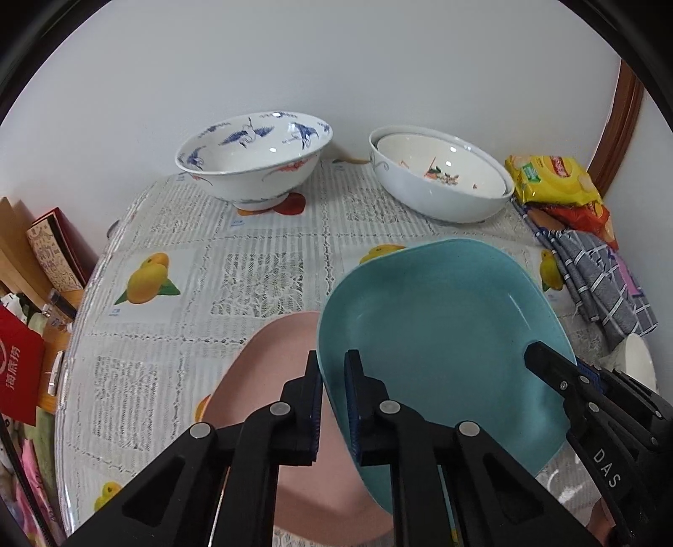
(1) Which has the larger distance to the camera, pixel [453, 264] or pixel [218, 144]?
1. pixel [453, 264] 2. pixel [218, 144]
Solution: 2
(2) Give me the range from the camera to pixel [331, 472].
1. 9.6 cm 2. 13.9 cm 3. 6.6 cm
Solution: 2
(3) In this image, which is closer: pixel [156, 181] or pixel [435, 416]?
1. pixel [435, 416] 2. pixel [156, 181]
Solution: 1
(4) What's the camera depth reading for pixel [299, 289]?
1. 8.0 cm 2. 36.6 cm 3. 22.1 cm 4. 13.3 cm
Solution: 3
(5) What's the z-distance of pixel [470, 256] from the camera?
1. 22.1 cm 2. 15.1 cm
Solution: 2
